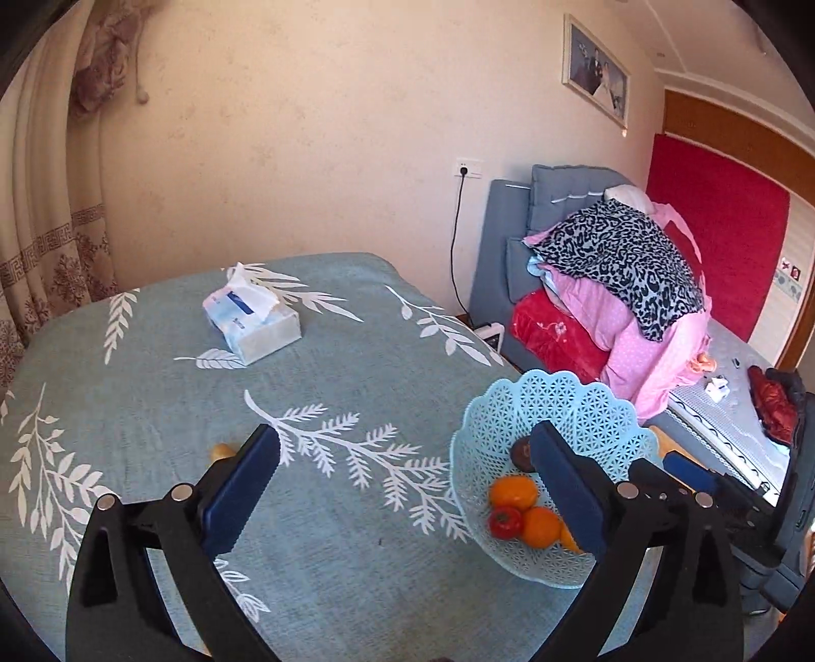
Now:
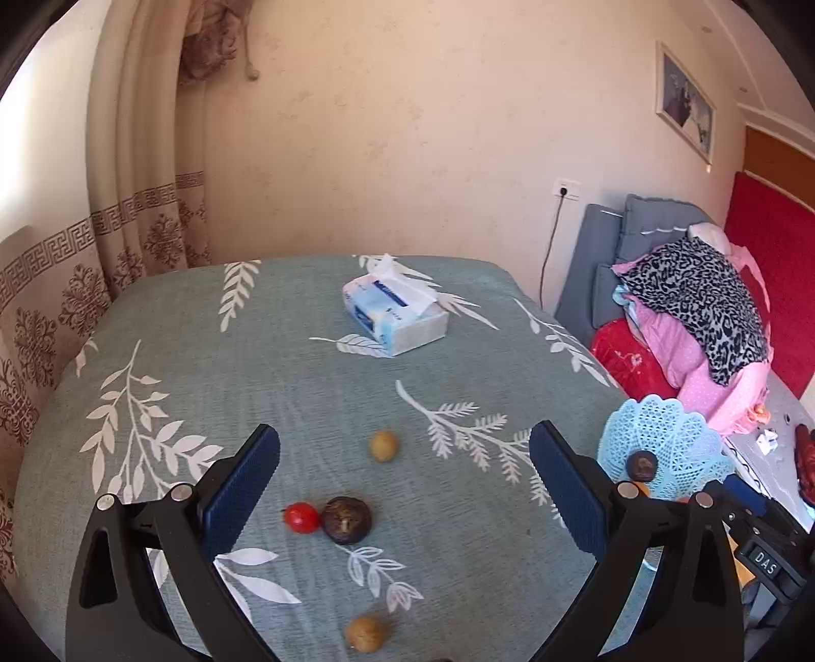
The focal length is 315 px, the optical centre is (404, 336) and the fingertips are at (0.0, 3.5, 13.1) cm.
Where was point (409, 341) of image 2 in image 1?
[259, 348]
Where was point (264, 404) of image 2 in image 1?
[131, 428]
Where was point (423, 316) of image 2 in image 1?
[267, 321]
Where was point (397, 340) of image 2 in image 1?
[244, 349]
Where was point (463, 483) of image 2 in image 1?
[305, 490]
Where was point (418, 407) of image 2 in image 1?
[264, 415]
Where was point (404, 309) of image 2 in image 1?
[249, 316]
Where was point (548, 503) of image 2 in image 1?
[406, 508]
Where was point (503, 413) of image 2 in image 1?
[355, 411]
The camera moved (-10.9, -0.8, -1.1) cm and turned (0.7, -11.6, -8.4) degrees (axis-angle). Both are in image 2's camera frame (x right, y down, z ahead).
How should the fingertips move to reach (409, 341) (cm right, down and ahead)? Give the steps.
In image 1: (259, 348)
Lens distortion: too large to triangulate
Depth ≈ 39.1 cm
Right of the camera = (x − centre x) × depth ÷ focal length = (409 − 404) × 39.1 ÷ 315 = 0.6 cm
Down from the camera = (y − centre y) × depth ÷ focal length = (341 − 336) × 39.1 ÷ 315 = 0.6 cm
Offset = (right, down, depth) − fingertips = (0.6, 0.6, 39.1) − (0.0, 3.5, 13.1) = (0.6, -2.9, 26.0) cm
Is that point where the fingertips would close? no
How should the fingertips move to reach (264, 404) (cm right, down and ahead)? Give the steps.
In image 1: (131, 428)
Lens distortion: too large to triangulate
Depth ≈ 30.1 cm
Right of the camera ≈ -14.7 cm
Down from the camera ≈ 7.1 cm
Offset = (right, down, depth) − fingertips = (-14.7, 7.1, 30.1) − (0.0, 3.5, 13.1) = (-14.7, 3.6, 17.0) cm
Is that point where the fingertips would close? no
